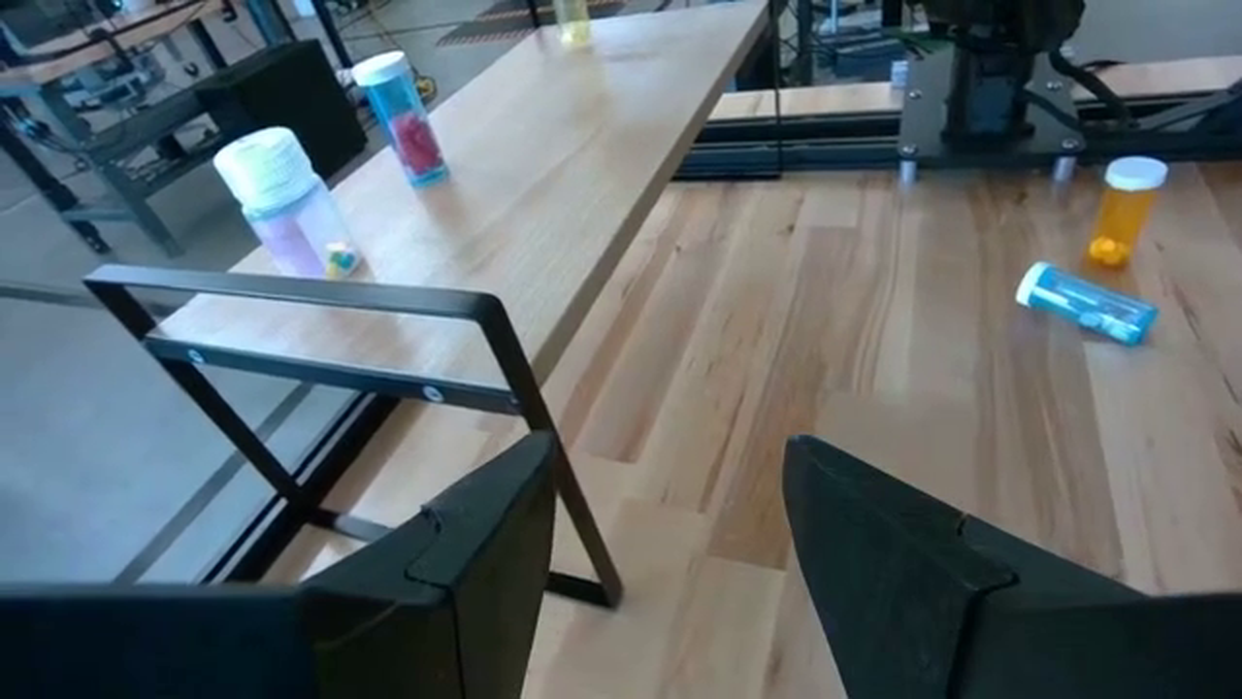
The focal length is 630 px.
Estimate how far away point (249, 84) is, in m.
2.777
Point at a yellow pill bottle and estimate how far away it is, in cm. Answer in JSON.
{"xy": [1136, 175], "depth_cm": 34.8}
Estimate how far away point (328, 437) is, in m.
0.394
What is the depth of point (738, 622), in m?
0.274
